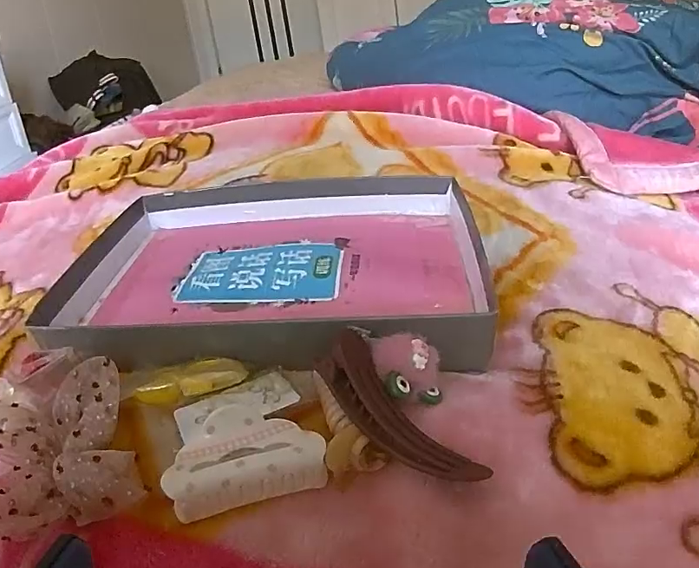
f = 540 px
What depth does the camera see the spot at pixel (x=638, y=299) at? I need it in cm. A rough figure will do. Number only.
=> 35
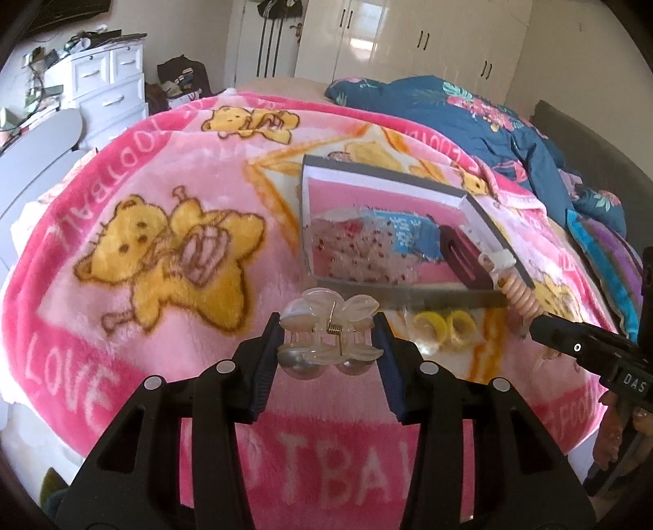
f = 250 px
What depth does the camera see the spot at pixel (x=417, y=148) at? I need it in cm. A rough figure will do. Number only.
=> 54
